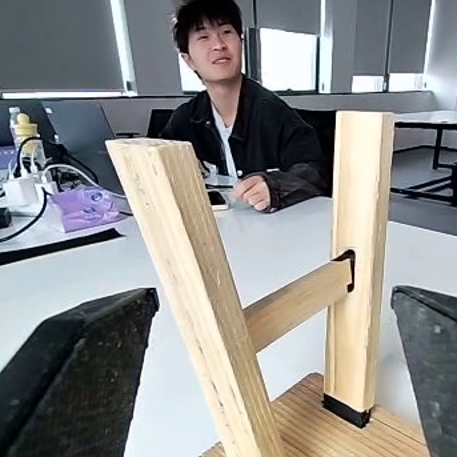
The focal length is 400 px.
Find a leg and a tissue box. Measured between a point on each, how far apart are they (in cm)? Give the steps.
Leg: at (361, 171), depth ≈ 24.9 cm
Tissue box: at (80, 208), depth ≈ 78.0 cm
Offset across the image ≈ 41.7 cm
Depth offset = 78.0 - 24.9 = 53.1 cm
Distance = √(offset across the image² + depth offset²) = √(41.7² + 53.1²) = 67.5 cm
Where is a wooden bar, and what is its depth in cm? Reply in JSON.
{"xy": [157, 171], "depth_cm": 14.6}
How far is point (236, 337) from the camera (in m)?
0.184
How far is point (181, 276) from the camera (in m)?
0.169
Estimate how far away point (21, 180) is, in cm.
87.7
